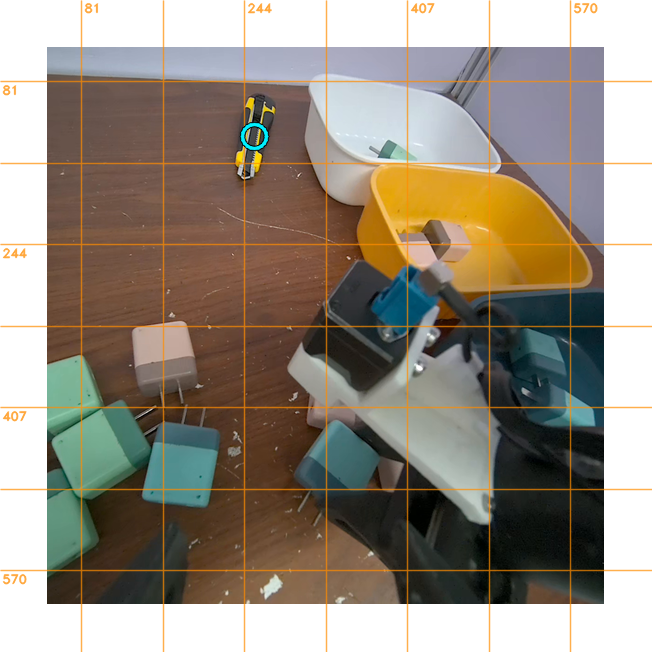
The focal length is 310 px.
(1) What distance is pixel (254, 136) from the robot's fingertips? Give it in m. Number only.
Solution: 0.423
